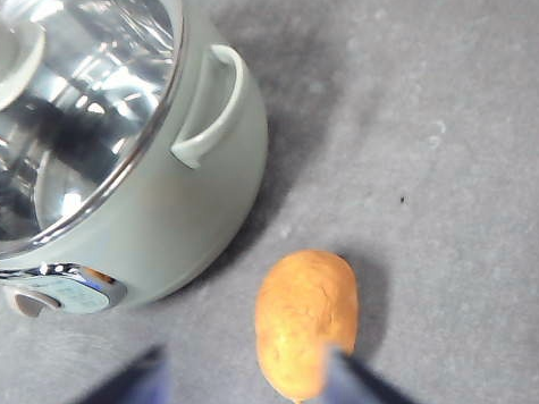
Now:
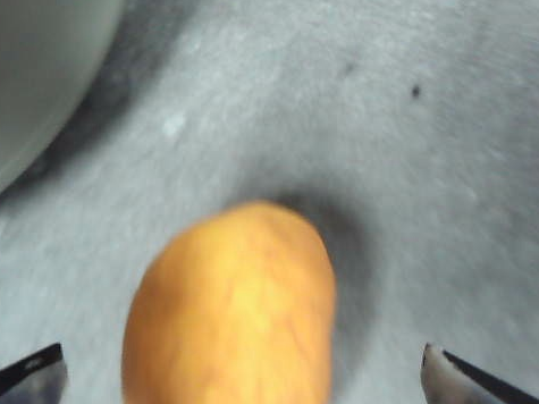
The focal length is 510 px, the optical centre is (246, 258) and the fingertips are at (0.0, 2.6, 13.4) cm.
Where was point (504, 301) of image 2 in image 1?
[458, 292]
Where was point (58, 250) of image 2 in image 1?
[232, 296]
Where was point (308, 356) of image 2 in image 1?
[330, 298]
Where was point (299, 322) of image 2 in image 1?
[325, 286]
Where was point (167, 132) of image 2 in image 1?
[282, 235]
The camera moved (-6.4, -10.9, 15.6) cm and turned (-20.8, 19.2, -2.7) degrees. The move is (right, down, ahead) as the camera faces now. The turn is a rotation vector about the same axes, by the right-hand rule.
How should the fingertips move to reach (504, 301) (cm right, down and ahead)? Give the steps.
Match in image 1: (458, 292)
Lens distortion: small
Without the rotation = (458, 292) rotated by (20.8, -19.2, 2.7) degrees = (281, 111)
Disparity in x = 281 − 504 = -223 px
Pixels from centre = 281 − 246 = 35 px
Depth = (focal length × move right − pixels from centre × move ahead) / disparity = (510 × (-6.4) − 35 × 15.6) / (-223) = (-3264 − 546) / (-223) = -3810 / (-223) = 17.1 cm
Right of the camera = (x − centre x) × depth / focal length = (504 − 246) × 17.1 / 510 = 8.7 cm
Down from the camera = (y − centre y) × depth / focal length = (301 − 258) × 17.1 / 510 = 1.4 cm
Offset = (right, down, depth) − fingertips = (8.7, 1.4, 17.1) − (0.0, 2.6, 13.4) = (8.7, -1.2, 3.7) cm
Between the fingers? no
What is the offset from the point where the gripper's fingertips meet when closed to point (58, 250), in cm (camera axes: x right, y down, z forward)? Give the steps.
Match in image 1: (232, 296)
Lens distortion: small
Without the rotation = (232, 296) rotated by (20.8, -19.2, 2.7) degrees = (49, 95)
Disparity in y = 95 − 250 = -155 px
Pixels from centre = 95 − 258 = -163 px
Depth = (focal length × move down − pixels from centre × move ahead) / disparity = (510 × (-10.9) − (-163) × 15.6) / (-155) = (-5559 − (-2542.8)) / (-155) = -3016.2 / (-155) = 19.5 cm
Right of the camera = (x − centre x) × depth / focal length = (58 − 246) × 19.5 / 510 = -7.2 cm
Down from the camera = (y − centre y) × depth / focal length = (250 − 258) × 19.5 / 510 = -0.3 cm
Offset = (right, down, depth) − fingertips = (-7.2, -0.3, 19.5) − (0.0, 2.6, 13.4) = (-7.2, -2.9, 6.1) cm
Between the fingers? no
